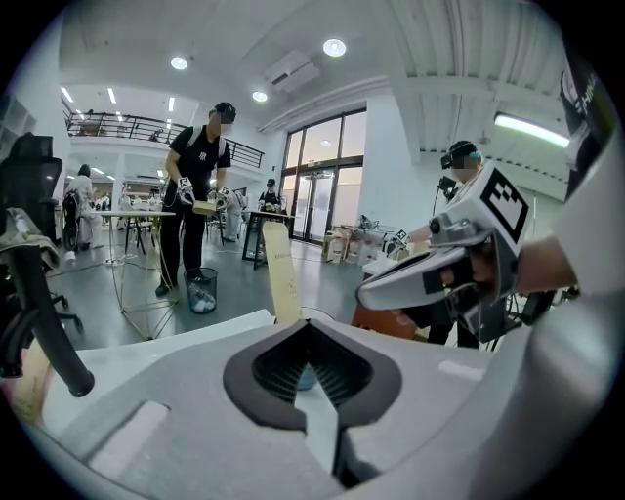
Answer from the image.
Which would the camera see as farther away: the wooden board seen at <281, 272> or the point at <316, 122>?
The point at <316, 122>
how much behind the point at <422, 154> is the point at <256, 151>
(Unit: feet)
Approximately 10.2 feet
Checking: how far is the point at <376, 161> from my camera right now (feet)?
Approximately 10.1 feet
What is the distance between the camera and the point at <380, 317> (feet)?
Approximately 2.7 feet
